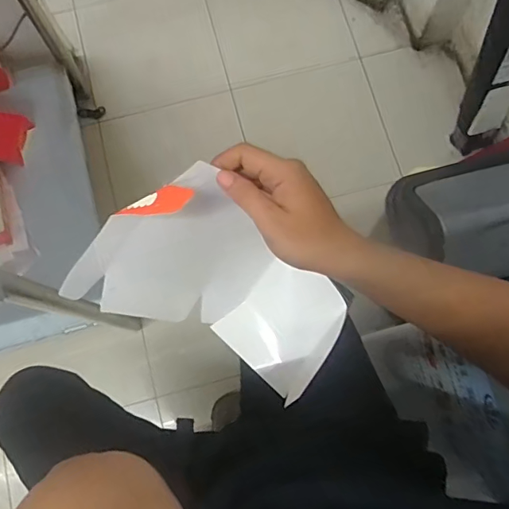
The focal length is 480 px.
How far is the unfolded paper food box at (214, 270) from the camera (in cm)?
45.4
